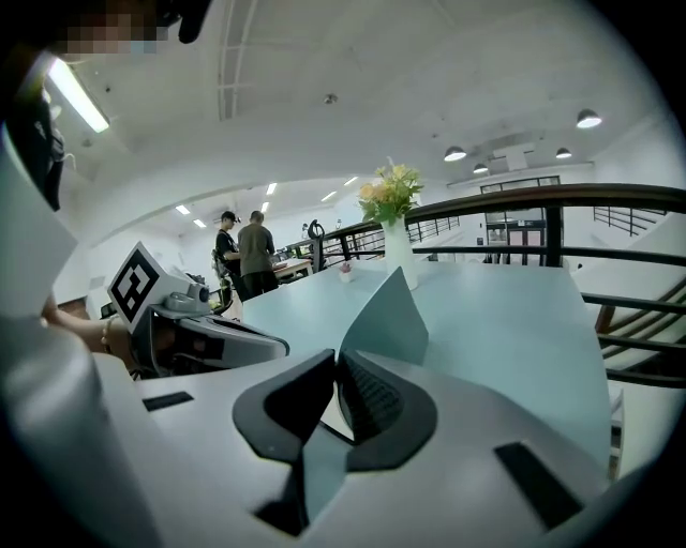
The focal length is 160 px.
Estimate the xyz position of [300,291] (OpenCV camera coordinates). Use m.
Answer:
(-0.215, 0.105, 0.796)

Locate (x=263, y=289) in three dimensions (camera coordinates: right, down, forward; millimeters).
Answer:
(-910, 211, 1718)

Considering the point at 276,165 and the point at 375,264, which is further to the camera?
the point at 276,165

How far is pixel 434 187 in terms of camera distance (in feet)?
17.25

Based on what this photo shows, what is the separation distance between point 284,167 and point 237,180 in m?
0.86

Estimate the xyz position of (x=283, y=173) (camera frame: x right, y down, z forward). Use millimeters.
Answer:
(-1069, -1741, 2542)

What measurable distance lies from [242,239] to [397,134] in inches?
178.96

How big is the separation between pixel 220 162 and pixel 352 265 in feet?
9.20

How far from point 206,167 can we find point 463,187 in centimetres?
829.4

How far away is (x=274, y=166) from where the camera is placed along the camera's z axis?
2428 mm

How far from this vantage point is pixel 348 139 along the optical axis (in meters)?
2.97

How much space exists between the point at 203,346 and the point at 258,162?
125.07 inches

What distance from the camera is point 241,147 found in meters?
2.05

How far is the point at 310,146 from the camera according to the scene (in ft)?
8.70

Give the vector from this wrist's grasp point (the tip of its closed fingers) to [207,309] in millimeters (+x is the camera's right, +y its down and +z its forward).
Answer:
(-165, -4, 60)

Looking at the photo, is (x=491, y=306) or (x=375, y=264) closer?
(x=491, y=306)

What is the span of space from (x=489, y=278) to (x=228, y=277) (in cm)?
268.4

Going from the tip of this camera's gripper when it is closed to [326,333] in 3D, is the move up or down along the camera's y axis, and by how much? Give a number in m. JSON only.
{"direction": "down", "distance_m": 0.109}

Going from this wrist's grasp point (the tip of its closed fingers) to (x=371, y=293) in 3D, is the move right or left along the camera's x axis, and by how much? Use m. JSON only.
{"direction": "right", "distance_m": 0.107}

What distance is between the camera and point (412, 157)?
13.068 feet

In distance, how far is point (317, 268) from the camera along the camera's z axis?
1458 millimetres

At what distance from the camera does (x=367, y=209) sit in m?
0.46

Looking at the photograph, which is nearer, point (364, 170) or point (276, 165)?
point (276, 165)

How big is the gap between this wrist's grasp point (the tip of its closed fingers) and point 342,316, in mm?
367

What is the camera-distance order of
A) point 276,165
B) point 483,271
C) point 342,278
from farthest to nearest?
point 276,165, point 342,278, point 483,271

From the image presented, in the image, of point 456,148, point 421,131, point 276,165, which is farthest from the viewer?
point 421,131

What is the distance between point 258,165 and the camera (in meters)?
2.28
